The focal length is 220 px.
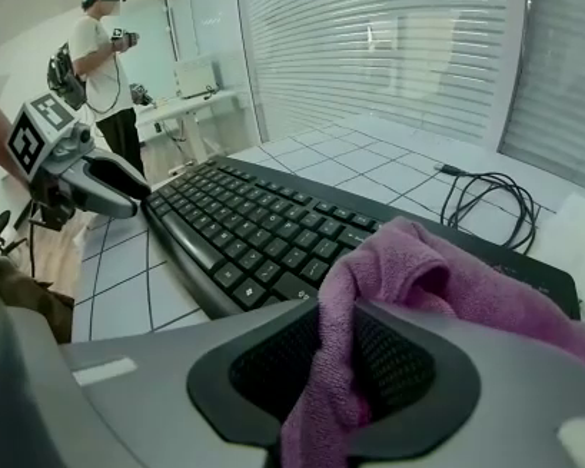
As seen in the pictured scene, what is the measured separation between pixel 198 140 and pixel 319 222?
138.7 centimetres

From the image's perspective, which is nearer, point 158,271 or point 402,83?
point 158,271

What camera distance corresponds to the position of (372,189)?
0.803 ft

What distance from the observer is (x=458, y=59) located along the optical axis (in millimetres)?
243

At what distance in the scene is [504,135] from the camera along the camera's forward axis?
251 mm

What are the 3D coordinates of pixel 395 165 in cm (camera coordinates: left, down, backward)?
(-14.8, -9.8, -27.8)

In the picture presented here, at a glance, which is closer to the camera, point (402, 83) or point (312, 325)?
point (312, 325)

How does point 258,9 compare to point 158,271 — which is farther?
point 258,9

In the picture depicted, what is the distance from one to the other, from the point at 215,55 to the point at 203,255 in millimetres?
1672

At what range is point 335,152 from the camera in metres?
0.337

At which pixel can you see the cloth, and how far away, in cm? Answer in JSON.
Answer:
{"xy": [462, 276], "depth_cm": 9.4}

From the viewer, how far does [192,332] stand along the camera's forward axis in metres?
0.077

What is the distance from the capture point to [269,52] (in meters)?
0.734

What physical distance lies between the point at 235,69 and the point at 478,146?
4.236 ft

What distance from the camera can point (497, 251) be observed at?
0.124 m

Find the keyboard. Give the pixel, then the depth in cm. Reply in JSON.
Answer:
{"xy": [239, 228], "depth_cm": 19.8}

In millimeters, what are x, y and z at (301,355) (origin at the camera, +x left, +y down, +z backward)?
(-2, 57, -98)

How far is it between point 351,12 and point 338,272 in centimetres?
63.1

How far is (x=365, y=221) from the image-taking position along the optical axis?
0.174 meters

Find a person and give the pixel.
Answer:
(106, 63)
